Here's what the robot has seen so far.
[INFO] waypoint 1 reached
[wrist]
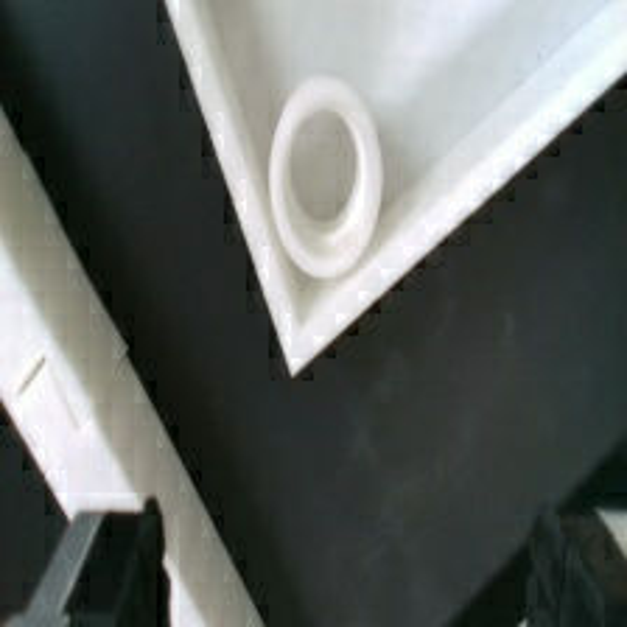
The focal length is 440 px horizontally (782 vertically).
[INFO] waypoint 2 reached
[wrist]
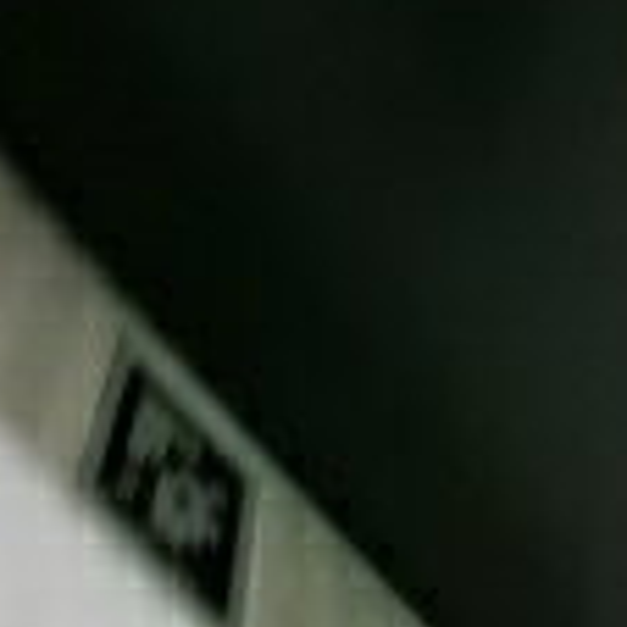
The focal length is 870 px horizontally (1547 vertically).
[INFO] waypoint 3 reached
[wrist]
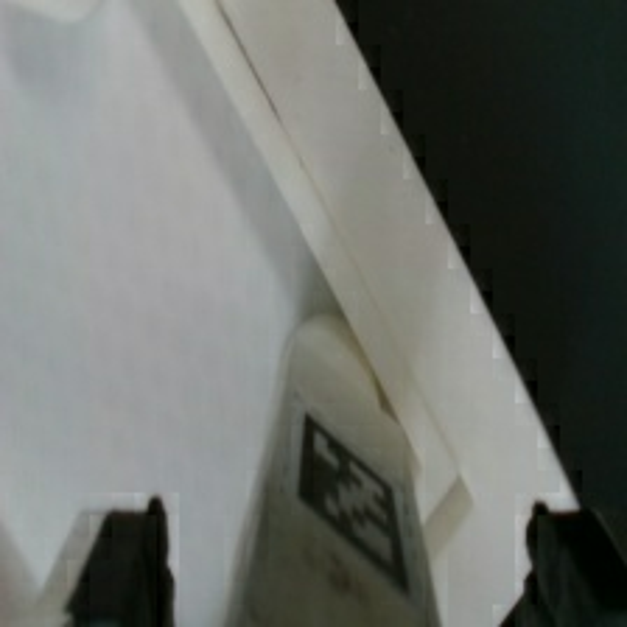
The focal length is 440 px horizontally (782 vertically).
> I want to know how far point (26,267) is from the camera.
Roughly 0.147 meters.
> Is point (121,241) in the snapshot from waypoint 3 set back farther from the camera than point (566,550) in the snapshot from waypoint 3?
Yep
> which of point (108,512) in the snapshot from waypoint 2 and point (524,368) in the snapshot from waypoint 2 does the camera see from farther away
Point (524,368) in the snapshot from waypoint 2, I'd say.
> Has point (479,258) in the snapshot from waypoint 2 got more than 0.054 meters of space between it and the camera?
Yep
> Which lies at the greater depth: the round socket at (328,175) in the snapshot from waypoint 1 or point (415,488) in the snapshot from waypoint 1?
I'd go with point (415,488) in the snapshot from waypoint 1.
